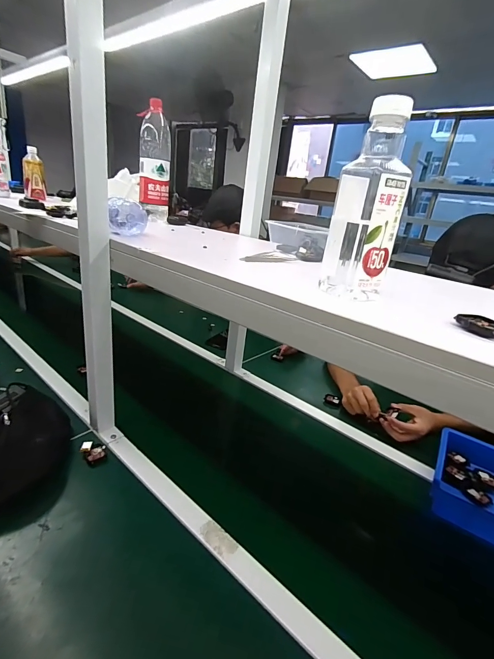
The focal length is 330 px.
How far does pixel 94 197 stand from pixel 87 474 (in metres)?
0.51

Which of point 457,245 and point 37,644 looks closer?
point 37,644

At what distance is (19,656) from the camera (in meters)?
0.39

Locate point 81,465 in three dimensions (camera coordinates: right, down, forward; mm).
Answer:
(-326, 265, 647)

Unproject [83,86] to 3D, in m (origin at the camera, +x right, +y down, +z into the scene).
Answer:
(-0.249, -0.369, 0.489)

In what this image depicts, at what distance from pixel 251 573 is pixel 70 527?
0.979 ft

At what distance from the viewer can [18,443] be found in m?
0.59

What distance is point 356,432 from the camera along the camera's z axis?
33.59 inches

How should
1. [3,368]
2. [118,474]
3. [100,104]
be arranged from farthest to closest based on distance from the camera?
[3,368], [118,474], [100,104]

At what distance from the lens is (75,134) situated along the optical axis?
1.718ft

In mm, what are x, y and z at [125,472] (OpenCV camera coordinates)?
(-240, 281, 653)

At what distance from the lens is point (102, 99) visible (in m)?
0.51

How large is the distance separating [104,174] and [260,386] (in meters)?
0.69

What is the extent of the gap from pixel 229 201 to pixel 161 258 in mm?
905

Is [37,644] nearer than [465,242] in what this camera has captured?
Yes

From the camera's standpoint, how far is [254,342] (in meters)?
1.17

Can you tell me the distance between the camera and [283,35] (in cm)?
74.5

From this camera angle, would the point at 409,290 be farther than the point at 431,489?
No

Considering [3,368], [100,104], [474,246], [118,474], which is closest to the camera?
[100,104]

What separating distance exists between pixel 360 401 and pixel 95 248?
0.72 metres

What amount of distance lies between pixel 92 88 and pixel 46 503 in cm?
69.5

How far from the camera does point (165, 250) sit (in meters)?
0.56

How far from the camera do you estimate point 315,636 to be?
1.505 feet
